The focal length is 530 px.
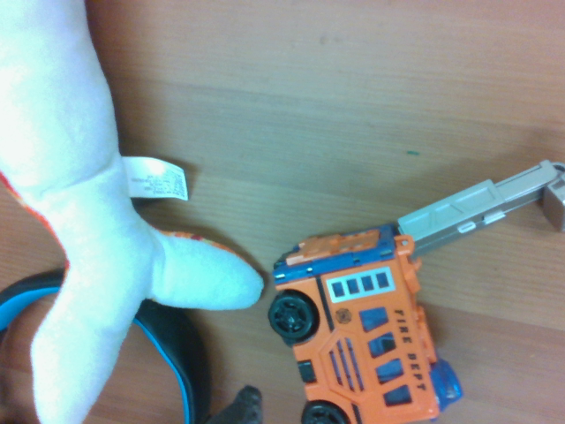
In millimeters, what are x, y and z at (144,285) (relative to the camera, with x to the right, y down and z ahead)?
(-59, 34, 229)

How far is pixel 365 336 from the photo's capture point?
0.200 metres

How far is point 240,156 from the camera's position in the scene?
0.252 meters

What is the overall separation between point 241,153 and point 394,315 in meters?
0.104

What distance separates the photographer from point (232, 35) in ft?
0.806

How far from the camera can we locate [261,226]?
0.835 ft

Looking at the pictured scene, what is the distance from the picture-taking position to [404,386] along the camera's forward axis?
0.200 meters

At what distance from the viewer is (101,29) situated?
256 mm

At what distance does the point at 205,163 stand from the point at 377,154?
81 mm

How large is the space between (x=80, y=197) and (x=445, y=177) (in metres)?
0.155

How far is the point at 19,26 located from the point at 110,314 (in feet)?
0.380

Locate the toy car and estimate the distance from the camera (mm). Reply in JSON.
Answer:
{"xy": [363, 336], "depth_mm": 200}

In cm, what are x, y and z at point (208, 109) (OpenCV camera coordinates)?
(-3.5, -4.6, 25.2)

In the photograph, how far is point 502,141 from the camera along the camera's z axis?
229mm

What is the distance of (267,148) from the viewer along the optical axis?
9.79 inches

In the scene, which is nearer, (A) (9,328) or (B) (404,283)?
(B) (404,283)

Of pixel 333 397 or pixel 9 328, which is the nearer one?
pixel 333 397
